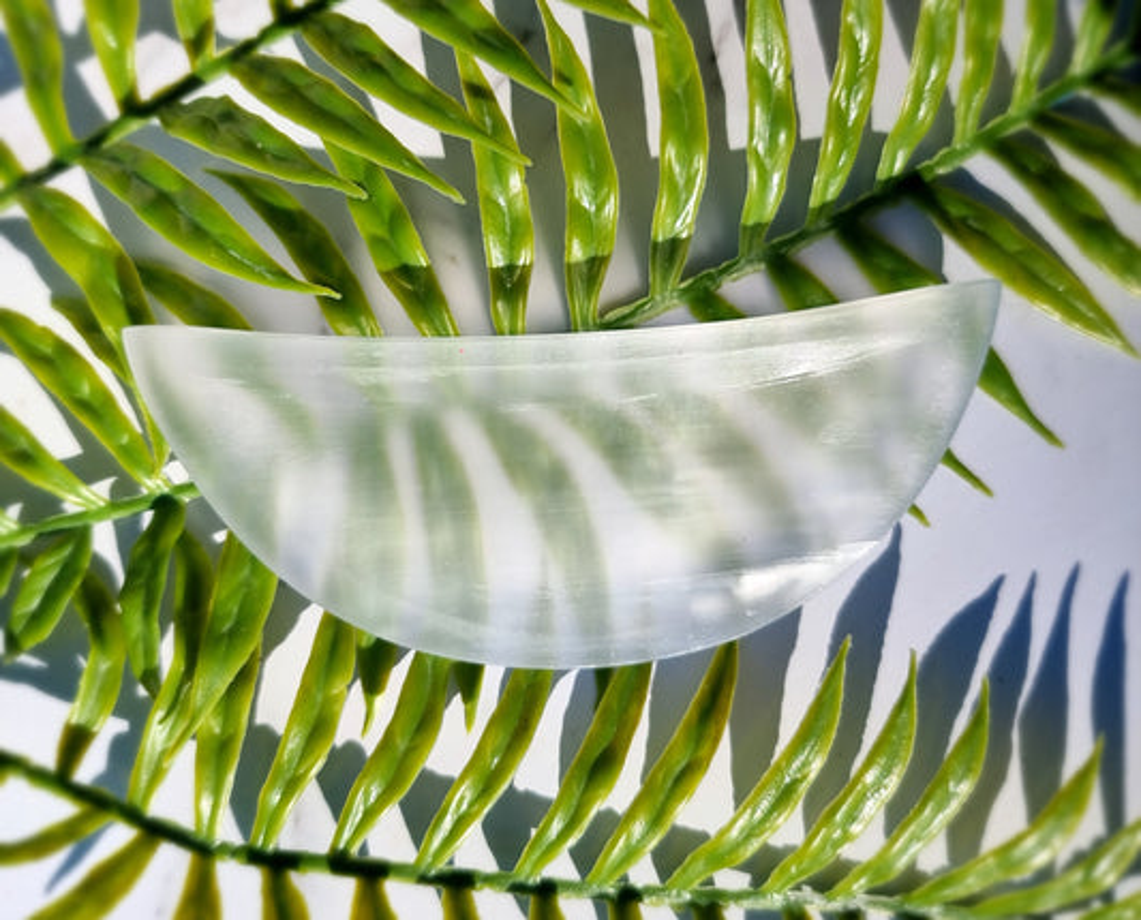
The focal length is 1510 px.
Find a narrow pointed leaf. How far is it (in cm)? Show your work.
Location: (499, 206)
Edges: (472, 58), (519, 332)
Size in pixels = √((519 − 472)² + (332 − 58)²) = 278 px
Physical size ≈ 4.4 cm
Distance = focal length × physical size / size in pixels = 1510 × 4.4 / 278 = 23.9 cm
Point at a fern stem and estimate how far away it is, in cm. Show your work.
Location: (868, 197)
Edges: (602, 326), (1133, 56)
Size in pixels = √((1133 − 602)² + (326 − 56)²) = 596 px
Physical size ≈ 10.0 cm
Distance = focal length × physical size / size in pixels = 1510 × 10.0 / 596 = 25.3 cm
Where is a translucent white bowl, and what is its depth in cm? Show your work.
Location: (570, 469)
Edges: (198, 482), (942, 450)
Size in pixels = √((942 − 198)² + (482 − 450)²) = 745 px
Physical size ≈ 11.8 cm
Distance = focal length × physical size / size in pixels = 1510 × 11.8 / 745 = 23.9 cm
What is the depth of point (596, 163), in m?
0.240
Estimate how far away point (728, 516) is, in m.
0.243
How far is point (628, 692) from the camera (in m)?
0.252
